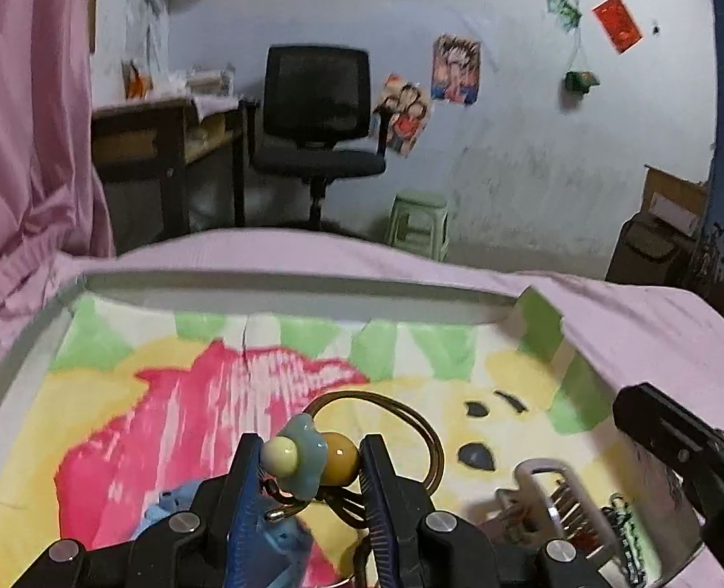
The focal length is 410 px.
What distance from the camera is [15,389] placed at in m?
0.148

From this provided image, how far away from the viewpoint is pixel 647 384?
0.128 metres

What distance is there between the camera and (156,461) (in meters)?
0.156

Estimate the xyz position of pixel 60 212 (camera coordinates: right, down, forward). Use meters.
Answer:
(-0.577, -0.181, 0.621)

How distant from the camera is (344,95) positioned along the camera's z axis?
5.295 ft

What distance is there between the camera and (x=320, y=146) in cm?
174.8

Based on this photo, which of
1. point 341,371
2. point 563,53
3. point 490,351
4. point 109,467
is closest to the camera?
point 109,467

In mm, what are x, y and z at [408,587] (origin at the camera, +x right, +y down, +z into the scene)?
(10, 53, 60)

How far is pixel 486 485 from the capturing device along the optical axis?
0.180 metres

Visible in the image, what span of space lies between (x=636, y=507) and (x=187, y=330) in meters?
0.305

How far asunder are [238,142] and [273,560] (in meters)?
1.909

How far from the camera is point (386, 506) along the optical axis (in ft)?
0.269

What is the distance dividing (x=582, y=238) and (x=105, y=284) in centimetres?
259.6

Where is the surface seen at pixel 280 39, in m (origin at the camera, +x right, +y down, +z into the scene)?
(-0.337, -1.221, 1.620)

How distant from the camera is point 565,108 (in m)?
1.923

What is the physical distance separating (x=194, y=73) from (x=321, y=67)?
0.540 metres

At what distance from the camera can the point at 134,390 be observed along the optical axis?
0.628 ft

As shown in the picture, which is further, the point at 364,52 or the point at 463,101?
the point at 463,101

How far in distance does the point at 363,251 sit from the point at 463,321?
16.1cm

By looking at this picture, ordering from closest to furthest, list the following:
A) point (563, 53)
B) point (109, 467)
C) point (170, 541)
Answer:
point (170, 541) → point (109, 467) → point (563, 53)

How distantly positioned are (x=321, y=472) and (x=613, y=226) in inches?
109.59

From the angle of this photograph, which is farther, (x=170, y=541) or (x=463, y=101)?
(x=463, y=101)

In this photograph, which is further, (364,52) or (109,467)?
(364,52)
